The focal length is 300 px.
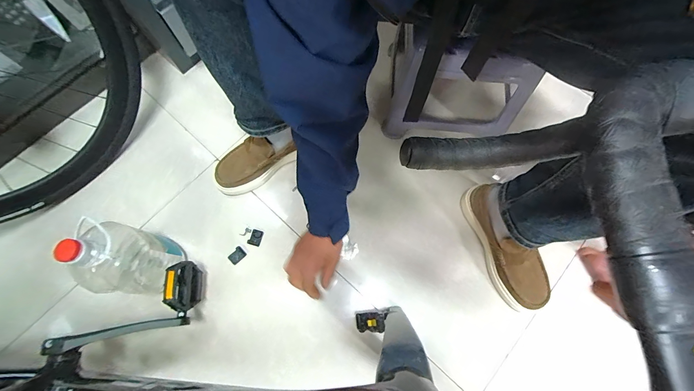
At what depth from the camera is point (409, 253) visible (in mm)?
677

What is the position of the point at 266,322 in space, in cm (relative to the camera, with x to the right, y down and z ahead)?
(-16.9, 26.6, 63.8)

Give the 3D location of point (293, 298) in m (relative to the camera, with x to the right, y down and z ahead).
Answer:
(-0.115, 0.222, 0.654)

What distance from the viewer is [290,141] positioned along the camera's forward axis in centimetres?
66.9

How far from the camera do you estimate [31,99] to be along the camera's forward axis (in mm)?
686

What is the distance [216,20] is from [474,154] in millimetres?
351

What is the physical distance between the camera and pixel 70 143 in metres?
0.782

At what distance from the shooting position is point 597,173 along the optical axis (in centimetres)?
14.5

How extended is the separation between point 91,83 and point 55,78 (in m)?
0.080

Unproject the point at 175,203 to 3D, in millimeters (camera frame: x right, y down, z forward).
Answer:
(-406, 19, 717)

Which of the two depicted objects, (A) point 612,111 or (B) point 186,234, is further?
(B) point 186,234

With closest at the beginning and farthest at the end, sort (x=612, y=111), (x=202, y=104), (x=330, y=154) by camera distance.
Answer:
(x=612, y=111), (x=330, y=154), (x=202, y=104)

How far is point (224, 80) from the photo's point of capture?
1.563 ft

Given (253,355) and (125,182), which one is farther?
(125,182)

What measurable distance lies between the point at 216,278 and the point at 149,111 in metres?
0.481

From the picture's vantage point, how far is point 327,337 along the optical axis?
2.059 ft

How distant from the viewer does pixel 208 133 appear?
2.561ft

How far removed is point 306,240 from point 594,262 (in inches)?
17.00

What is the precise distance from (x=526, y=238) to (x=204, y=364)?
652 millimetres

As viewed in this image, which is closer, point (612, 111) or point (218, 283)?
point (612, 111)

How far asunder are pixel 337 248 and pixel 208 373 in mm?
359

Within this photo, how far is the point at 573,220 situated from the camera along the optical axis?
45.0 cm

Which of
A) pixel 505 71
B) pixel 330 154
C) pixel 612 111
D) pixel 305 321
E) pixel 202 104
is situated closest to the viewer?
pixel 612 111
